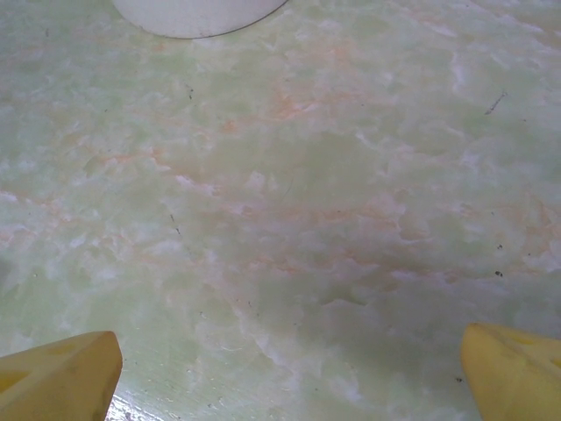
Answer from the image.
Is point column 121, row 84 or point column 464, row 386 the nearer one? Answer: Point column 464, row 386.
Pick the farther one: point column 26, row 209 or point column 280, row 318. Answer: Point column 26, row 209.
As seen in the photo, which lies farther from the camera: point column 259, row 71 or point column 195, row 267? Answer: Point column 259, row 71.
I'd like to know the distance between point column 259, row 71 and point column 363, row 101. Round it. Answer: Around 10 cm.
Camera-to-point column 363, row 101 range? Round it. Answer: Around 28 cm.
Point column 464, row 386 to point column 26, row 209, how far? Round it. Answer: Around 34 cm.
I need the actual distance from point column 195, row 267 to point column 280, row 318, not the on-screen one. Round it. Answer: Around 7 cm.
